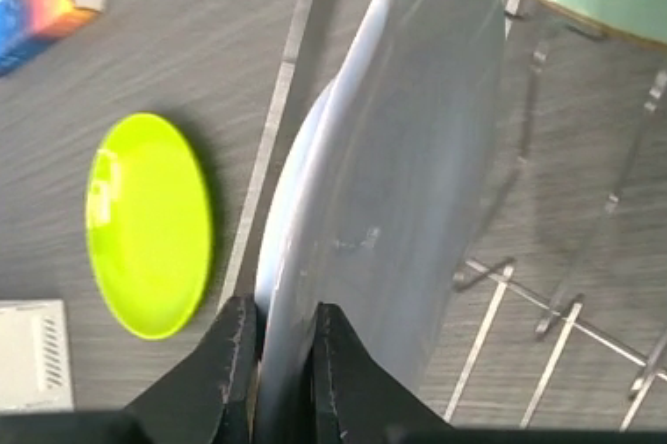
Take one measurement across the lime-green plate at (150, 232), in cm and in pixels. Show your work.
True size ≈ 14.9 cm
Opposite edges: (149, 114), (149, 339)
Apparent size = 339 − 114 = 225 px
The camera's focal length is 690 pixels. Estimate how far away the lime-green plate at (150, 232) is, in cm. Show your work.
Depth = focal length × true size / apparent size = 690 × 14.9 / 225 = 45.7 cm
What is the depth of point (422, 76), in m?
0.16
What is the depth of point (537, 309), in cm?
28.0
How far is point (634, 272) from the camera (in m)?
0.25
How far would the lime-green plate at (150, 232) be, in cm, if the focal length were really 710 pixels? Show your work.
Depth = focal length × true size / apparent size = 710 × 14.9 / 225 = 47.0 cm
